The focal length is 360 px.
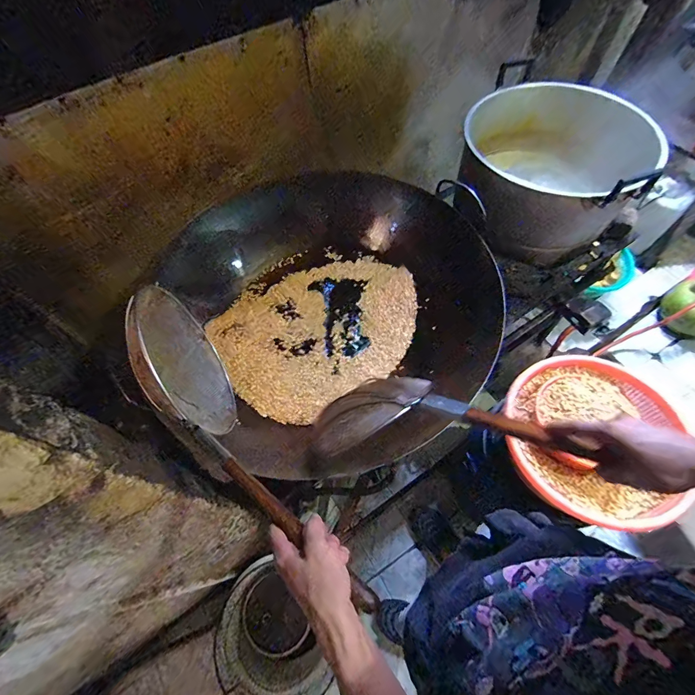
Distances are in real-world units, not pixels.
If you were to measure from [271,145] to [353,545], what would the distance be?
56.39 inches

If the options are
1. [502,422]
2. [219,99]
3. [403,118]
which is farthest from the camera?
[403,118]

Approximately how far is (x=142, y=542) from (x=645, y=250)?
2.623 m

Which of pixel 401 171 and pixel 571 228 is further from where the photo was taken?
pixel 401 171

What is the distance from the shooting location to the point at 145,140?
986 millimetres

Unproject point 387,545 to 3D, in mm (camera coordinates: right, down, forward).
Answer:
(153, 763, 1417)

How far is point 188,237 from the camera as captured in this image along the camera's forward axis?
1148mm

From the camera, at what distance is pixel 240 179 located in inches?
45.14

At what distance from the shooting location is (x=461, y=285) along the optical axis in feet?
3.559

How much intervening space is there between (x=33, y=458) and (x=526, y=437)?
1.918 ft

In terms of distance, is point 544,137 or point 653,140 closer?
point 653,140

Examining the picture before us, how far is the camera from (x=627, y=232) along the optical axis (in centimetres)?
123.3

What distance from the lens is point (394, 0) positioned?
1.139 meters

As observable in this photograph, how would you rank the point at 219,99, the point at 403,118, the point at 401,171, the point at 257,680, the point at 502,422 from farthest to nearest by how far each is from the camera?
the point at 401,171 > the point at 403,118 > the point at 257,680 > the point at 219,99 > the point at 502,422

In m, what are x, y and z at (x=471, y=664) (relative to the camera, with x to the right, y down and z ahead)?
(0.131, 0.334, 0.390)

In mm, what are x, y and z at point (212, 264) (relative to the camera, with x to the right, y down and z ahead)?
(-435, -268, 1164)

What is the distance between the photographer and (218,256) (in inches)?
46.10

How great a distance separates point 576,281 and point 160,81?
135.3 cm

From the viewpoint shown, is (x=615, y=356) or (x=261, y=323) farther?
(x=615, y=356)

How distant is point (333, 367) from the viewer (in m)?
1.029

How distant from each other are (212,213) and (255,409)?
2.132 ft

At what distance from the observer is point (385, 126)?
1.516m

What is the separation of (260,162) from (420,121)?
77.6 cm
